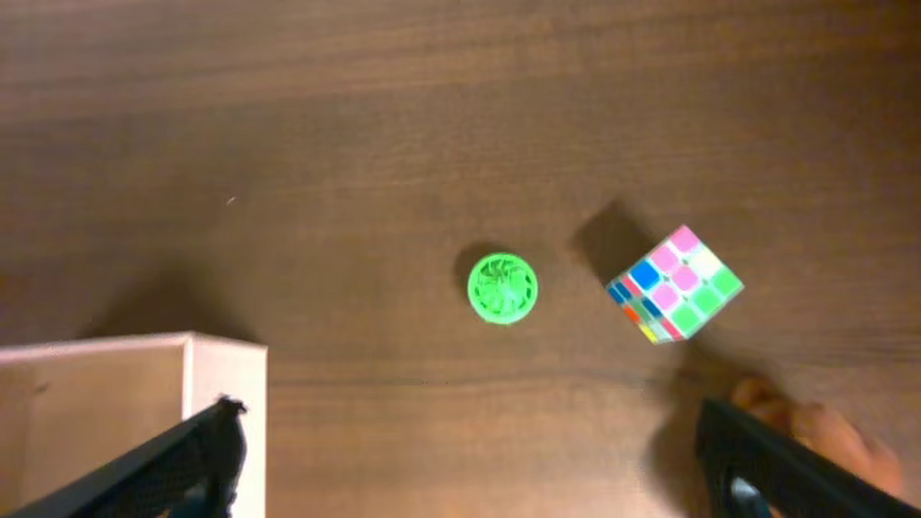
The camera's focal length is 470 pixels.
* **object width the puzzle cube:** 7.3 centimeters
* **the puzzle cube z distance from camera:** 31.3 centimeters
